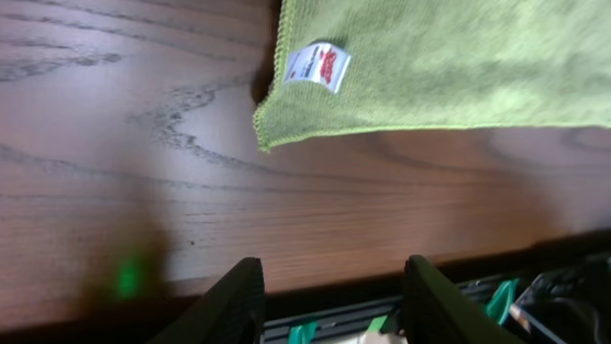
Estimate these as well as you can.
Should the camera swing right or left to bring the green cloth at (496, 36) toward the centre of the view?
Options: right | left
=> right
Which side of the green cloth at (496, 36) do I nudge, left or right, so it ends up farther from the middle of the image?
Options: right | left
=> left
